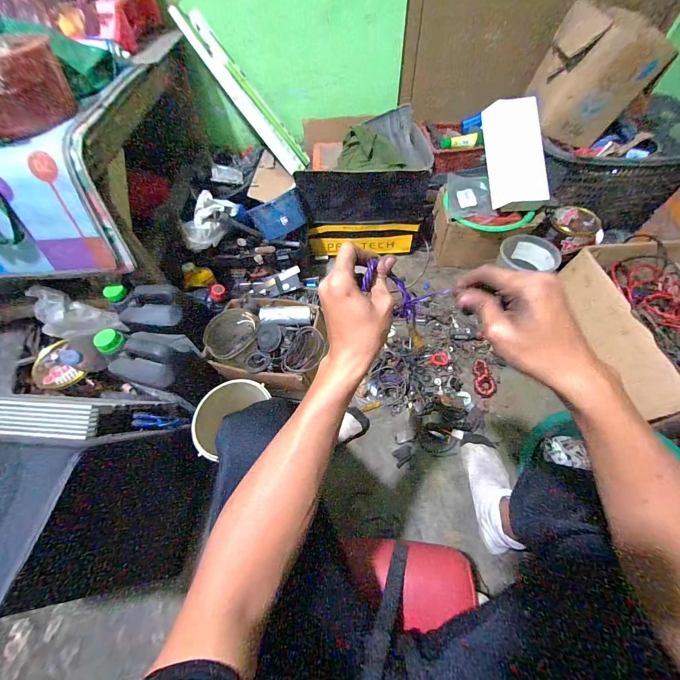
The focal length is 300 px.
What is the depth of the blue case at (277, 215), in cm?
93.7
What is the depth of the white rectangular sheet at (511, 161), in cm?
94.3
